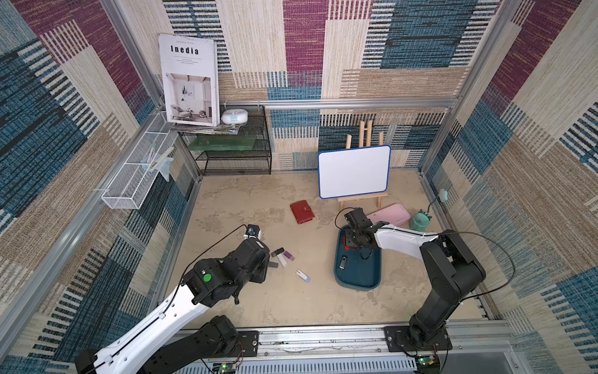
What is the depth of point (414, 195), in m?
1.128
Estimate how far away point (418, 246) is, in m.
0.531
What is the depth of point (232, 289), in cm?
48.3
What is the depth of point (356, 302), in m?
0.833
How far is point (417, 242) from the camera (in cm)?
54.0
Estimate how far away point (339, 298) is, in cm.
84.0
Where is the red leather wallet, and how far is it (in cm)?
(303, 214), 105.8 cm
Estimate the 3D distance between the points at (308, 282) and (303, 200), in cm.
38.4
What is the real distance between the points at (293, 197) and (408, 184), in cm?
57.4
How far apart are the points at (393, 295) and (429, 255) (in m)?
0.429
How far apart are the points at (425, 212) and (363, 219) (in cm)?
34.1
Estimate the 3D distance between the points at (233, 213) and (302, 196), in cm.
32.9
